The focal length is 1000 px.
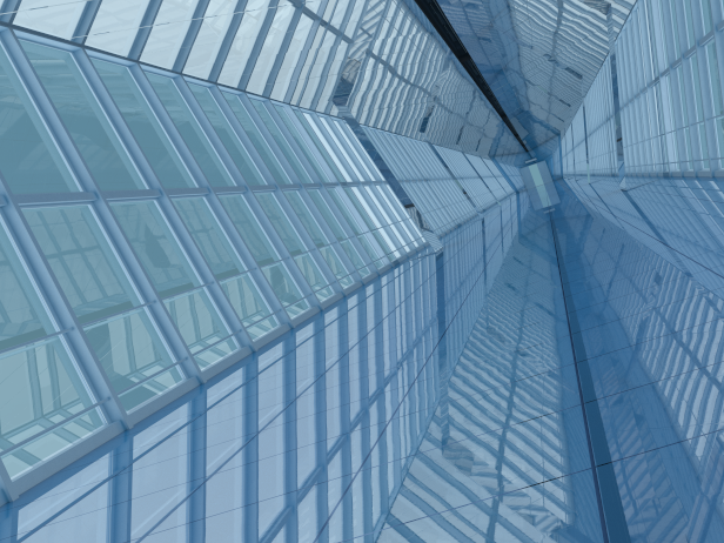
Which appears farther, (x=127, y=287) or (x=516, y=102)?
(x=516, y=102)

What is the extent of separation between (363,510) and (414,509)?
287 mm

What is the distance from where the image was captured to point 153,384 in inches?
1251

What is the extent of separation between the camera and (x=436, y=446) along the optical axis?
4.85 metres

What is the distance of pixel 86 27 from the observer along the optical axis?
12.3 meters

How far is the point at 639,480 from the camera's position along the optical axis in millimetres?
3446

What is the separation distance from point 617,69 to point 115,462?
1939 cm

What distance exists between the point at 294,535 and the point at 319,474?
0.90 metres

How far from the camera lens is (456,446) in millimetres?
4716

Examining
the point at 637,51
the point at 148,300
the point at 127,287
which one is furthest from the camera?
the point at 127,287

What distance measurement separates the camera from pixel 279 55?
16.7 meters

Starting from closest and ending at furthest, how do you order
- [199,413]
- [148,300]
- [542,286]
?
[199,413]
[542,286]
[148,300]

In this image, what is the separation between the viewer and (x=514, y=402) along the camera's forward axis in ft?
17.0

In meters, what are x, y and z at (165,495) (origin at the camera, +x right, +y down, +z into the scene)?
(-1.03, 1.09, 5.88)

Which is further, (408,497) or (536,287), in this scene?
(536,287)

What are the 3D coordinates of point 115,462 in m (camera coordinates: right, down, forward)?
(-1.72, 1.25, 7.76)

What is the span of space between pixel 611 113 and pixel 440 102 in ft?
44.1

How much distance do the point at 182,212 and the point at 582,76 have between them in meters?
20.2

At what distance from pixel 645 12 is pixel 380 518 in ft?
73.4

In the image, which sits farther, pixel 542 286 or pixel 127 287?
pixel 127 287

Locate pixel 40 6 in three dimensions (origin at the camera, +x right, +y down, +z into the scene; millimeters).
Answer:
(-3594, -2792, 10773)

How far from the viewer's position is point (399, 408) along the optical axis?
6.07 meters

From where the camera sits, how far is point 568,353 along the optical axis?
235 inches
